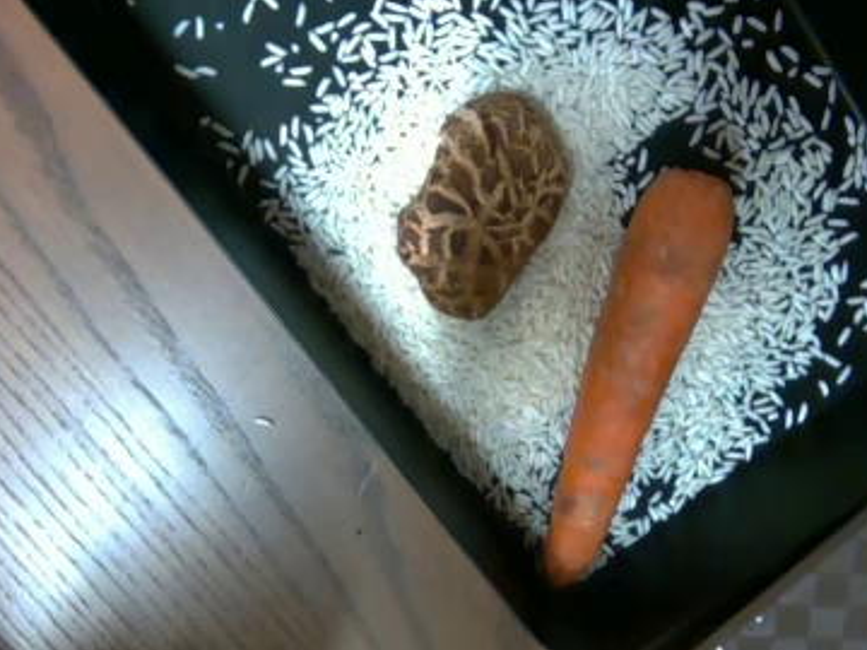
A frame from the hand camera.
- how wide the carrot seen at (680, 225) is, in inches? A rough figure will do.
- ~1 in
